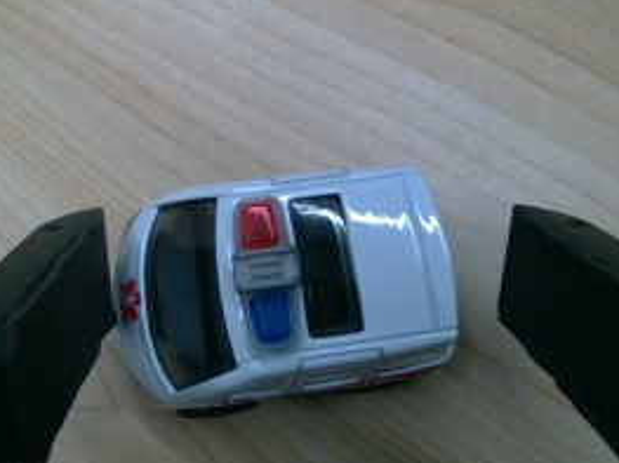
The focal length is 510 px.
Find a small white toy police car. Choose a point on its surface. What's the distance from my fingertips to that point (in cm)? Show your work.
Where the fingertips would meet: at (300, 236), depth ≈ 11.2 cm
Small white toy police car: at (283, 285), depth ≈ 7.1 cm
Ahead = object depth - fingertip depth = 7.1 - 11.2 = -4.1 cm
Right of the fingertips ≈ -0.6 cm
Down from the fingertips ≈ 0.4 cm
Total distance = √(ahead² + right² + down²) = √((-4.1)² + (-0.6)² + 0.4²) = 4.2 cm
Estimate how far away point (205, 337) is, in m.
0.08
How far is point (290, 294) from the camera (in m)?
0.07
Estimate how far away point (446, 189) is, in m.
0.12
